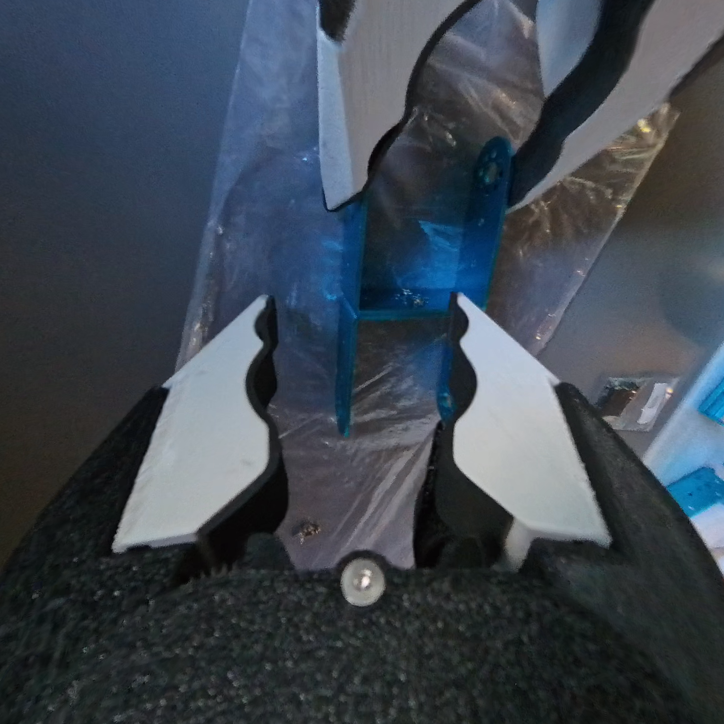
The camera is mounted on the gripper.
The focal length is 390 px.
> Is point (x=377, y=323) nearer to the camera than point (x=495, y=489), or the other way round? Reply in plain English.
Point (x=495, y=489) is closer to the camera.
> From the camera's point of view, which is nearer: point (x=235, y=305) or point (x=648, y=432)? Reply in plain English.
Point (x=235, y=305) is in front.
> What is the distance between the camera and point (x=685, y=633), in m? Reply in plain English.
The depth is 0.052 m.
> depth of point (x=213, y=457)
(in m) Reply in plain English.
Looks like 0.075 m.
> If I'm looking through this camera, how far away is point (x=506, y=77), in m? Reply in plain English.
Estimated at 0.137 m.
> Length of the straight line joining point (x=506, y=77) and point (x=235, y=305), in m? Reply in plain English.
It's about 0.137 m.
